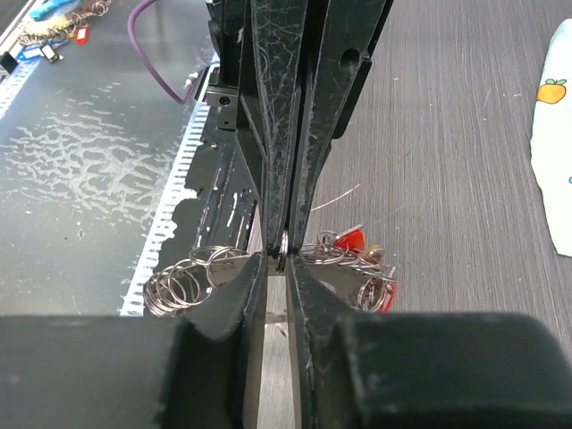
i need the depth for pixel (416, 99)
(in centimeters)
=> 50.2 cm.
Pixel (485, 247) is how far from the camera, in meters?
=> 0.393 m.
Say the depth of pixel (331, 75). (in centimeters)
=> 13.4 cm.
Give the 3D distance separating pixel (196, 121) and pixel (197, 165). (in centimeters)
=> 8.4 cm.
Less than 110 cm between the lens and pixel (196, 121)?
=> Yes.
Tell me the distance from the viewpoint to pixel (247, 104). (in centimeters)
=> 16.7 cm.
